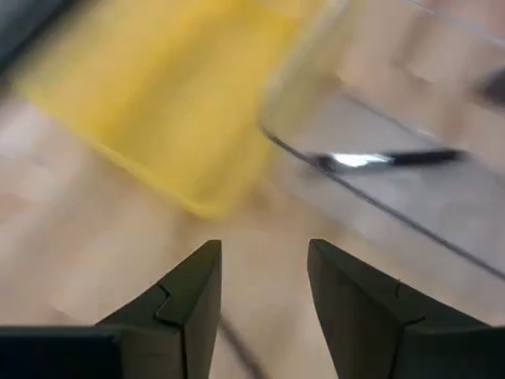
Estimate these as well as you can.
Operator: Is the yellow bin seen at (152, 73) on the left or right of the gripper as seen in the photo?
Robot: left
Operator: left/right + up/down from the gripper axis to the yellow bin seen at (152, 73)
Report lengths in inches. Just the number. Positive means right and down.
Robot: -3.8, -2.0
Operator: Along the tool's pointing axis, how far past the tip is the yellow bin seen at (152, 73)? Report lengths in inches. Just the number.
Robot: 10.8
